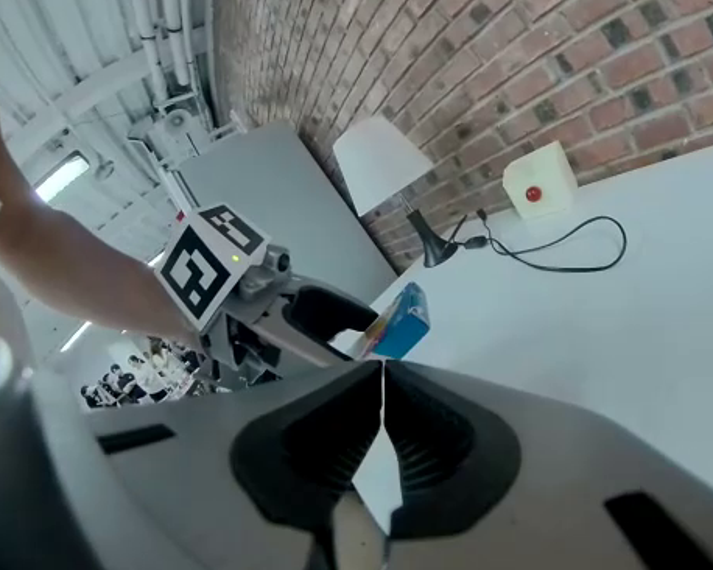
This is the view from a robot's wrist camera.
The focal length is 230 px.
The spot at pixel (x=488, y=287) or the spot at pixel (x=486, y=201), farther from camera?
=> Looks like the spot at pixel (x=486, y=201).
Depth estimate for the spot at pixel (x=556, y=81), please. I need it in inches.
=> That's 9.1 inches.
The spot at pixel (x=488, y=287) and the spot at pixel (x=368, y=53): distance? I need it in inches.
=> About 26.4 inches apart.
